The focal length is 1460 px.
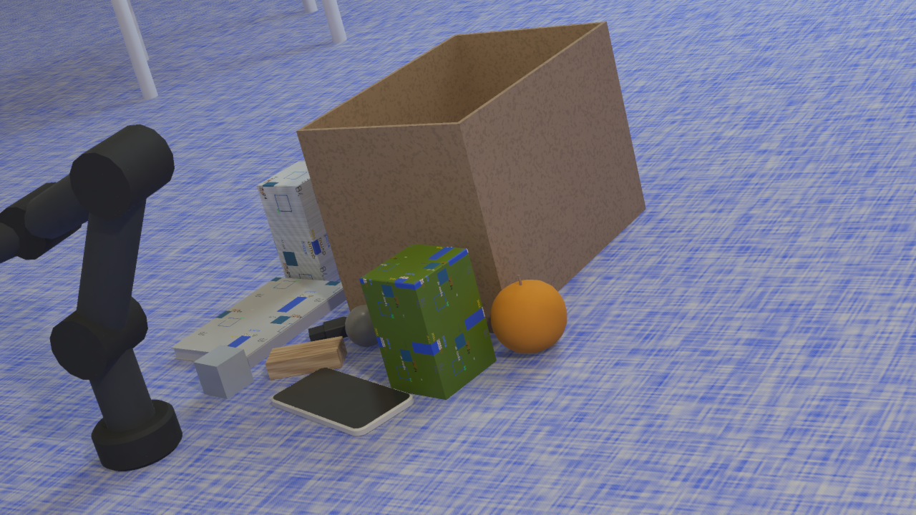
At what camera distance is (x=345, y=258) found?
1505mm

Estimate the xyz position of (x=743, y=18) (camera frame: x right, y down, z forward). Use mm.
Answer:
(447, -374, 2287)

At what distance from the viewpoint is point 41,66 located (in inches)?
133.45

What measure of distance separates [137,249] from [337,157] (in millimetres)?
247

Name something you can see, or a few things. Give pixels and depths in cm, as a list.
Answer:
- plug (328, 330): 151.2 cm
- phone (343, 401): 136.2 cm

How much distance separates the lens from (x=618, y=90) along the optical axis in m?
1.59

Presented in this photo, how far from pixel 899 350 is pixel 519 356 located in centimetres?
35.0

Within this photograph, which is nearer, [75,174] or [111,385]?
[75,174]

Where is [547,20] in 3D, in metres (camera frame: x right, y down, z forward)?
(0.158, -0.421, 2.592)

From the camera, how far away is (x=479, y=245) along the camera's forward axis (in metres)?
1.40

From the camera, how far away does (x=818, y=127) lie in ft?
5.75

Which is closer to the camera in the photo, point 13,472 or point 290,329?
point 13,472

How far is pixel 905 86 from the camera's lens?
181.3cm

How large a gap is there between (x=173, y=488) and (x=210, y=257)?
0.59 m

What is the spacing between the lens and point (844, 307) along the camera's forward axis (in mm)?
1310

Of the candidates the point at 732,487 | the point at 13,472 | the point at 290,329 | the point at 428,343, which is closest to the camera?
the point at 732,487

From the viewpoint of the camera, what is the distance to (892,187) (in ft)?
5.02
